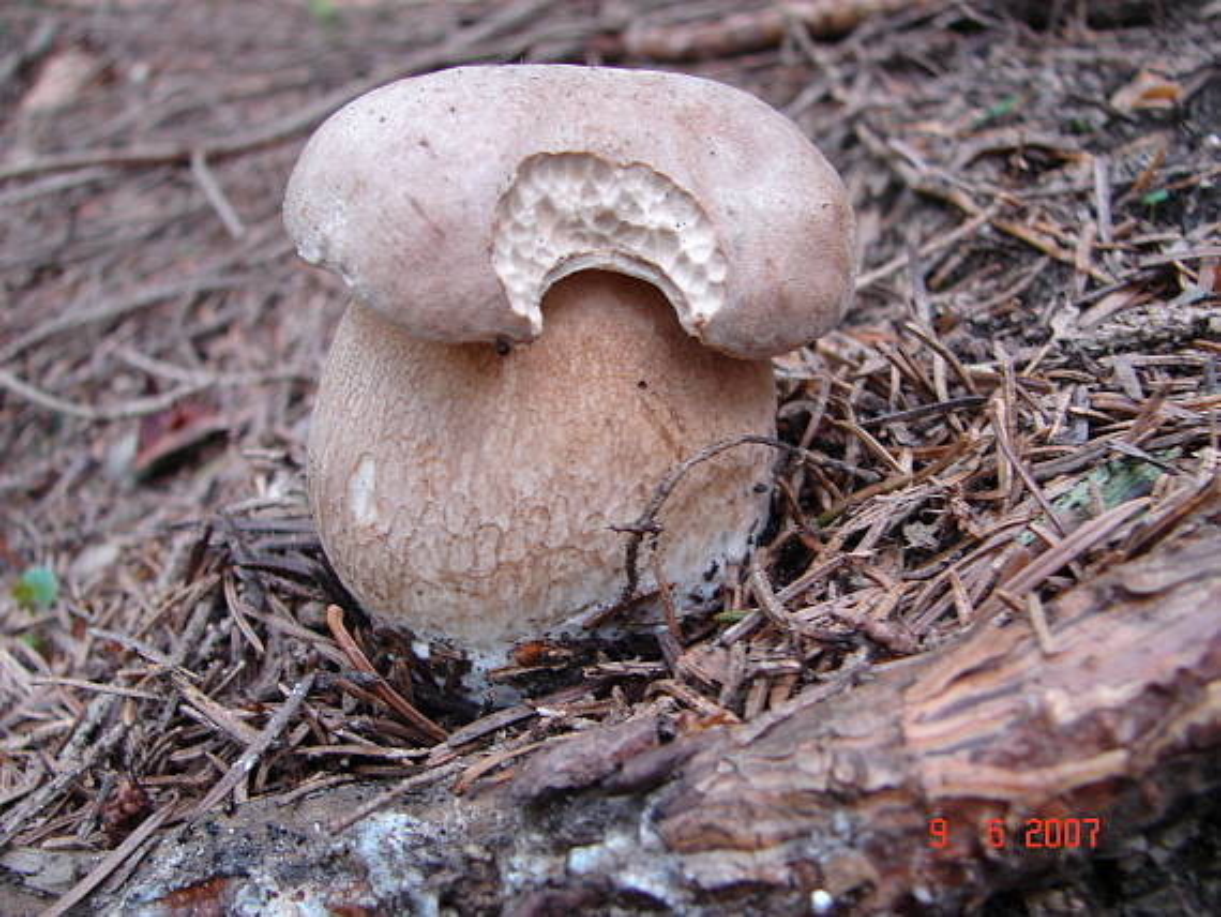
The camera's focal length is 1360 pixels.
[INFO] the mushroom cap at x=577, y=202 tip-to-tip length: 0.085 metres
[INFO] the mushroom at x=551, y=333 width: 0.087 metres
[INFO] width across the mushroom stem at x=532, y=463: 0.077 metres
